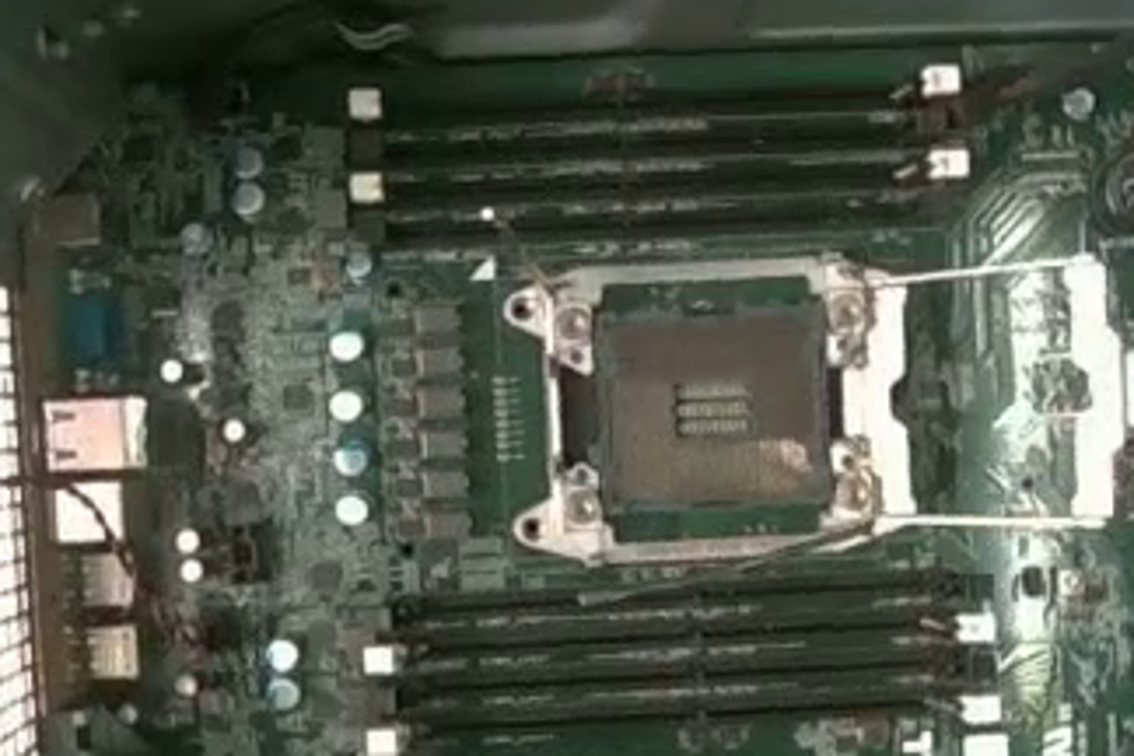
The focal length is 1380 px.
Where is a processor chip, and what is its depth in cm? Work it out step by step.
Pixel: (712, 400)
Endpoints: (600, 416), (827, 405)
Span in the image = sqrt((827 - 600)**2 + (416 - 405)**2) = 227 px
Physical span ~ 5.8 cm
Depth = focal length * physical span / span in the image = 1380 * 5.8 / 227 = 35.3 cm
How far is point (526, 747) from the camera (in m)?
0.358
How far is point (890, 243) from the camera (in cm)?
35.6
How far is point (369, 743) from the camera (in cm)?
33.9
